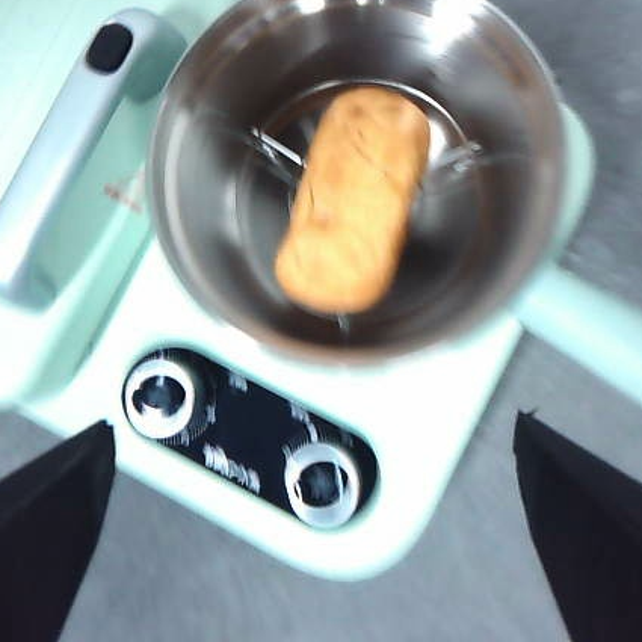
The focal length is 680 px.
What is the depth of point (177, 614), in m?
0.378
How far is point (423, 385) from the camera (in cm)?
32.3
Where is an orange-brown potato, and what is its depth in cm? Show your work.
Position in the image: (355, 198)
Edges: (322, 311), (388, 91)
Apparent span = sqrt((388 - 322)^2 + (311 - 91)^2) = 230 px
Actual span ≈ 8.8 cm
Depth = focal length * actual span / apparent span = 680 * 8.8 / 230 = 26.0 cm
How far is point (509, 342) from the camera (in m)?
0.322
